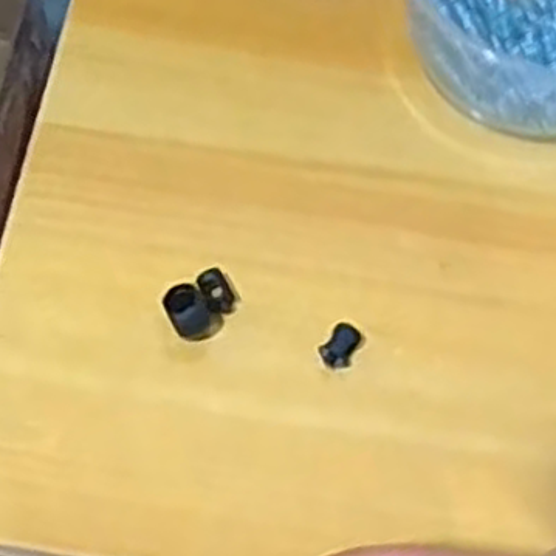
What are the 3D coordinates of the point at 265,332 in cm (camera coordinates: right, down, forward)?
(-0.4, 1.8, 37.1)

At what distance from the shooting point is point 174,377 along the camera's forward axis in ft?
1.18

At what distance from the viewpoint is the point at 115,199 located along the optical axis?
1.283ft

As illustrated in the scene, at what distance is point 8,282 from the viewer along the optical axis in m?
0.37

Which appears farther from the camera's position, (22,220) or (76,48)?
(76,48)

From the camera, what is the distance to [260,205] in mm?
400

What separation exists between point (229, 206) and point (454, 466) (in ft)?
0.40

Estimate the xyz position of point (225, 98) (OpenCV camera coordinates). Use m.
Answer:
(-0.020, -0.069, 0.423)

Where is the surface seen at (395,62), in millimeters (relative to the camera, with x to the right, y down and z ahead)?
(46, -84, 435)

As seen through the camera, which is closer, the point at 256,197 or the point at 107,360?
the point at 107,360

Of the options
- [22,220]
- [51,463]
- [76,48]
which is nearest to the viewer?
[51,463]

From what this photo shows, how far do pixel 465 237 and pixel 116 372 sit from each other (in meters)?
0.14

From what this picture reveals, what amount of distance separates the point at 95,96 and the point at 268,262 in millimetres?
94

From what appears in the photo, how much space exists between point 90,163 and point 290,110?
3.18 inches

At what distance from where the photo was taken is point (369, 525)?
0.34 meters

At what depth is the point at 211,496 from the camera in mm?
342

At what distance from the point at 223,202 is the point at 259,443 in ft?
0.31

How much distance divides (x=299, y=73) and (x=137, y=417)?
0.16m

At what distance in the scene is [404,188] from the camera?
0.41m

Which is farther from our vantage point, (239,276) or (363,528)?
(239,276)

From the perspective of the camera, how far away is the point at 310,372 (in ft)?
1.20

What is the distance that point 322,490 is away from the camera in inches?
13.65

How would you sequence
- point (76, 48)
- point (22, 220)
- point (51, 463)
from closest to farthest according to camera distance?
point (51, 463)
point (22, 220)
point (76, 48)
